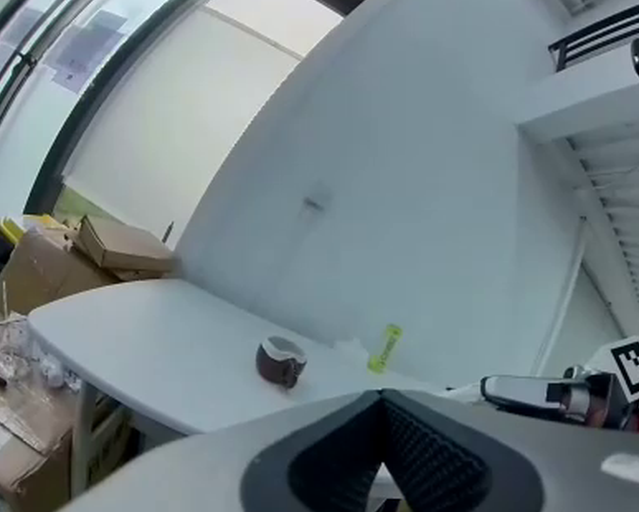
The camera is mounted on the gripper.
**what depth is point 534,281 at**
about 133.4 centimetres

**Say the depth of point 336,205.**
about 104.2 centimetres

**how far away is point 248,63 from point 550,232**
about 230.4 centimetres

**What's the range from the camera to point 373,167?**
about 106.5 centimetres

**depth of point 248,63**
about 126.3 centimetres

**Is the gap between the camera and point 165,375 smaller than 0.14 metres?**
nope

